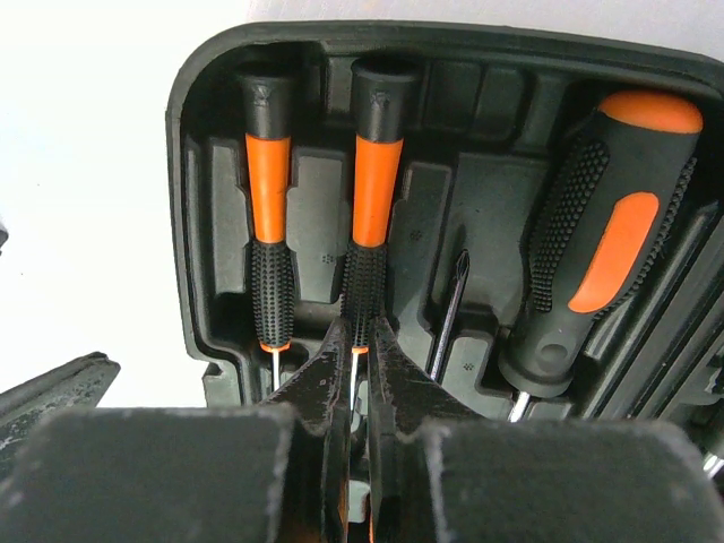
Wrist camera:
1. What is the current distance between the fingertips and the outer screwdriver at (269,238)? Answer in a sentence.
From the end effector fingertips to the outer screwdriver at (269,238) it is 1.6 inches.
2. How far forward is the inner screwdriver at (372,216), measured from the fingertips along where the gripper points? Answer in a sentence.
The forward distance from the fingertips along the gripper's axis to the inner screwdriver at (372,216) is 0.5 inches.
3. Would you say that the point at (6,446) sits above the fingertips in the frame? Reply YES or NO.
NO.
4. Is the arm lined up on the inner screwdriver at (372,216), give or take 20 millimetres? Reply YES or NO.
NO
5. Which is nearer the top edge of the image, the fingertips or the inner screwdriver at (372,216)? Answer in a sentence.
The inner screwdriver at (372,216) is closer to the top edge than the fingertips.
